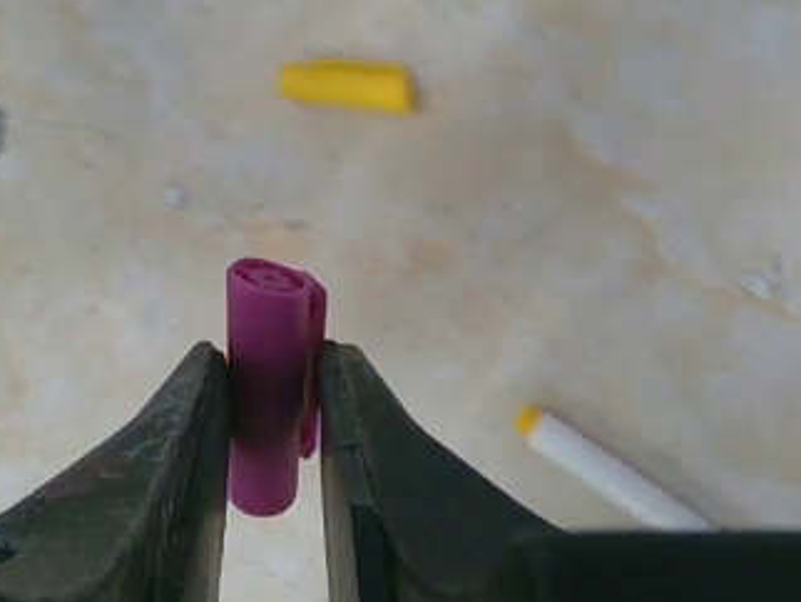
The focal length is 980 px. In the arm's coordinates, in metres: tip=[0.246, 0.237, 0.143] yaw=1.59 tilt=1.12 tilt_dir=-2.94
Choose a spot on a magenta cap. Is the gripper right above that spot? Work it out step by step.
Magenta cap: pixel (272, 299)
Spot straight below the gripper: (278, 358)
Error right in the image ≈ 0.005 m
Error up in the image ≈ 0.007 m
Image right, in the arm's axes = (cos(yaw), sin(yaw)) = (cos(1.59), sin(1.59)) = (-0.019, 1.000)
Image up, in the arm's axes = (-sin(yaw), cos(yaw)) = (-1.000, -0.019)
Move = error right × image right + error up × image up = 0.005 × (-0.019, 1.000) + 0.007 × (-1.000, -0.019) = (-0.007, 0.005) m
Target = tip + move = (0.246, 0.237) + (-0.007, 0.005) = (0.239, 0.242) m
Length of the move = √((-0.007)² + 0.005²) = 0.009 m
Lined up (within 0.02 m)? 0.009 < 0.02, so yes
